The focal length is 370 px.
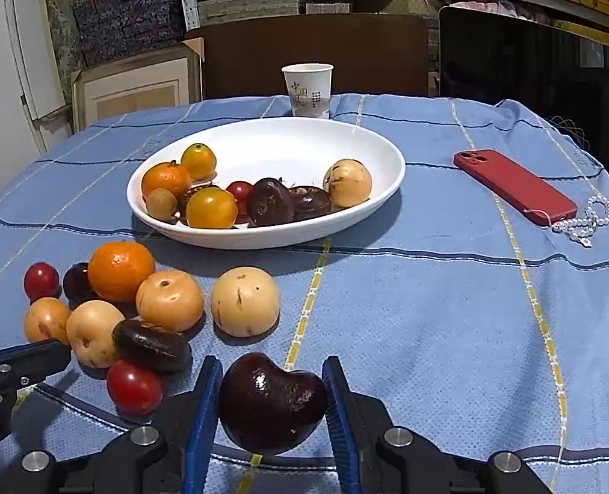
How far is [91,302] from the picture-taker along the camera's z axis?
0.627 feet

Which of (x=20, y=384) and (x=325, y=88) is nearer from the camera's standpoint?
(x=20, y=384)

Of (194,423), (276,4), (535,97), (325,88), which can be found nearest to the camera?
(194,423)

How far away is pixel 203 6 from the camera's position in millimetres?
1191

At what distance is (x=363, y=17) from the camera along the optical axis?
111.0 cm

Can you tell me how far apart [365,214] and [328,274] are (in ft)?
0.174

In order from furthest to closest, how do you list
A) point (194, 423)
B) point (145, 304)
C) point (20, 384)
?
point (145, 304) > point (20, 384) > point (194, 423)

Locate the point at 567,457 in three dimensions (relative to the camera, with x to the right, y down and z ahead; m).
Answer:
(0.137, 0.102, 0.129)

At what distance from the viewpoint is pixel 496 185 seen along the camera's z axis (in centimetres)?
34.2

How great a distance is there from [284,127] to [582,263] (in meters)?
0.350

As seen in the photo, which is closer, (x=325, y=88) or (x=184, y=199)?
(x=184, y=199)

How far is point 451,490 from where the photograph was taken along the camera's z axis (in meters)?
0.063

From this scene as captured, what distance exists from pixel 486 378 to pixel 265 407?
141 millimetres

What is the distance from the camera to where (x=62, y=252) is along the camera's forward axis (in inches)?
11.80

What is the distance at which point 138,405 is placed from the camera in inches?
6.35

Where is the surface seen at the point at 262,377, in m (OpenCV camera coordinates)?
(-0.012, 0.037, 0.100)

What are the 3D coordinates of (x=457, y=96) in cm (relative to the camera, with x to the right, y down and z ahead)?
(53.2, -52.2, 112.7)

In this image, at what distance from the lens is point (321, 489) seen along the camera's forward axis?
0.138m

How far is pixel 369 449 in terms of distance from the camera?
7.5 cm

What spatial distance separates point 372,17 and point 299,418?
134.6cm

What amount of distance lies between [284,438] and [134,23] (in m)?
1.716

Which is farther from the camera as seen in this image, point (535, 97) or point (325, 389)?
point (535, 97)

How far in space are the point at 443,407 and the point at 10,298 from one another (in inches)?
13.54
